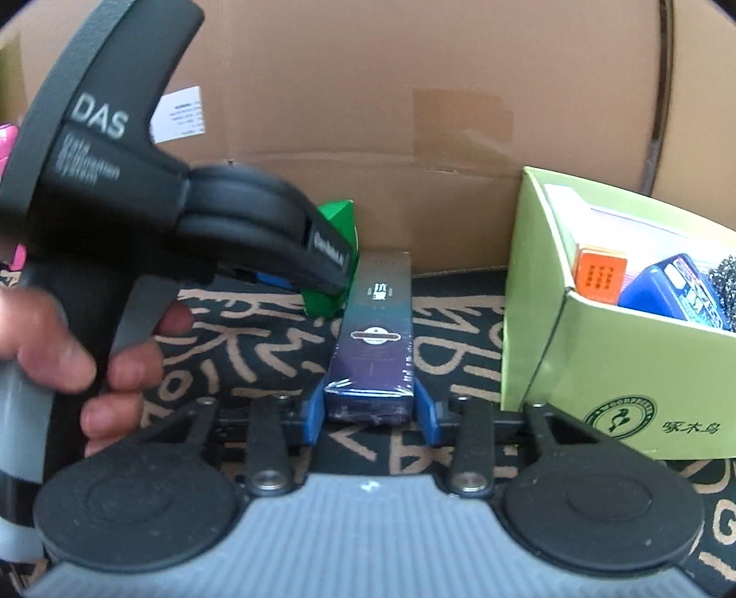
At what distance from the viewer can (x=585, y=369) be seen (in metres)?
0.11

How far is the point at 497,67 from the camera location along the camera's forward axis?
19.0 cm

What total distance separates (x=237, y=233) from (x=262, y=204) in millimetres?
11

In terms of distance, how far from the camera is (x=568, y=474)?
5.4cm

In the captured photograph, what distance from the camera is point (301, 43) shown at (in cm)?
19.3

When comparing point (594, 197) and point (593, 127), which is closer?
point (593, 127)

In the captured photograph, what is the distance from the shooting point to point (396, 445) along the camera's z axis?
156mm

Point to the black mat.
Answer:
(257, 330)

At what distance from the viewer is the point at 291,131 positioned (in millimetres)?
236

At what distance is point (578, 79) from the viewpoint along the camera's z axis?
0.595 ft

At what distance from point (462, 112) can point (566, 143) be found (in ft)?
0.29

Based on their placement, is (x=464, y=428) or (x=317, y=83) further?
(x=317, y=83)

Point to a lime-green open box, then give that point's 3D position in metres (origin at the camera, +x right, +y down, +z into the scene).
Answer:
[598,368], at (0.086, 0.024, 0.105)

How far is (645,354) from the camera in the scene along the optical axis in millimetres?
95

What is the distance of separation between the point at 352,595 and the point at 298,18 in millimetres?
292

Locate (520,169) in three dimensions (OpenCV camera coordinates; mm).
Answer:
(119, -106, 235)

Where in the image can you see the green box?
(342,216)

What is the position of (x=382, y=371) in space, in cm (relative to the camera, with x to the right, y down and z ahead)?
(0.5, 2.8, 13.6)

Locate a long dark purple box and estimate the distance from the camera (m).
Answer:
[372,330], 0.160 m

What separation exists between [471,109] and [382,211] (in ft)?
0.36

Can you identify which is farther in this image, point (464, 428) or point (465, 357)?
point (465, 357)
